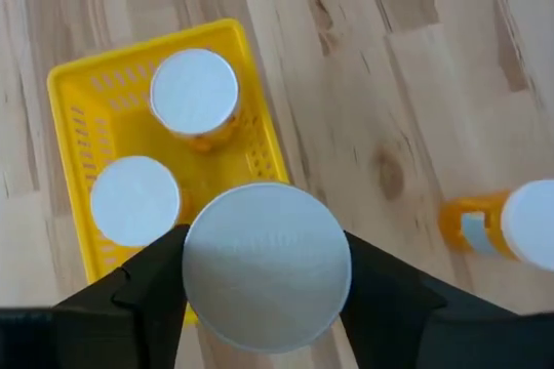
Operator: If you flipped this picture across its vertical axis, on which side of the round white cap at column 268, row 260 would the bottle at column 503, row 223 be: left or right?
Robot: left
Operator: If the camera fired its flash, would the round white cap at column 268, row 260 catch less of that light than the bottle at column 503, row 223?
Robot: no
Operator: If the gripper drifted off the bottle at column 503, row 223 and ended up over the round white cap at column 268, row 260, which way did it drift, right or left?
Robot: left
